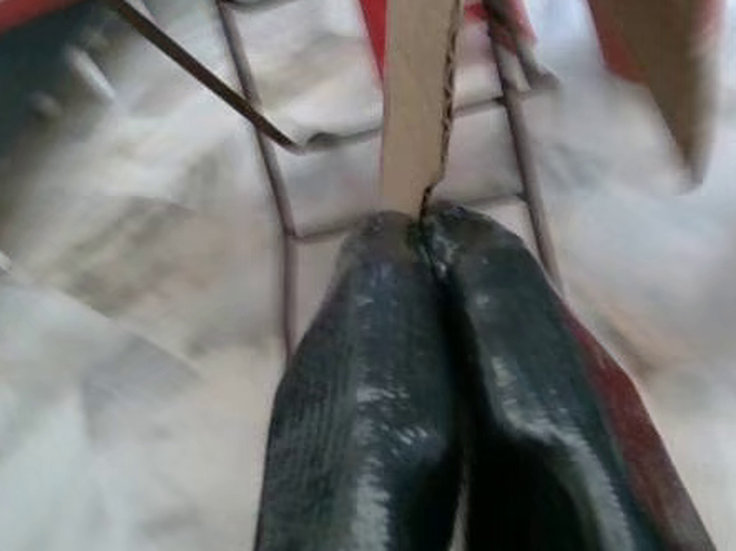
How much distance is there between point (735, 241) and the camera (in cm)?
97.7

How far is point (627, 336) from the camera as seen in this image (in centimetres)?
94.1

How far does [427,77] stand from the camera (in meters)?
0.085

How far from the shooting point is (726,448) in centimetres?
83.4

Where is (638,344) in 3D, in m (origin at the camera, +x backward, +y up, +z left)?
(-0.929, -0.093, -0.363)

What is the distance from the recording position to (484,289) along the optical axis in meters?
0.070

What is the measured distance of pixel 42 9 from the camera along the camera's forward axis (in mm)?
450

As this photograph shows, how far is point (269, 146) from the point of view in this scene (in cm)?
105.8

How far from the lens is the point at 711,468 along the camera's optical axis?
0.827 metres

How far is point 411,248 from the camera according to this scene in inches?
3.08
